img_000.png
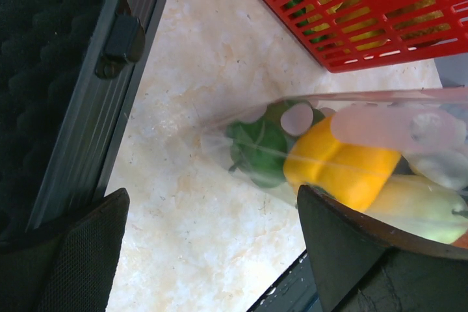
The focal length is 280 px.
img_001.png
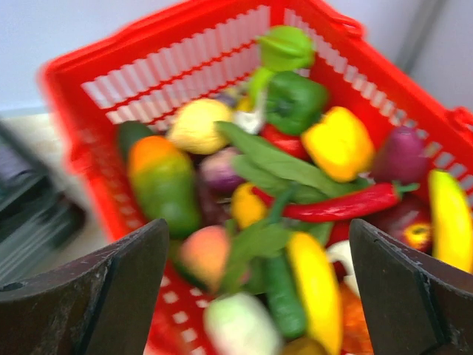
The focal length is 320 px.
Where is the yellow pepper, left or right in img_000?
Right
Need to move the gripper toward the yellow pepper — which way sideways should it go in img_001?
Right
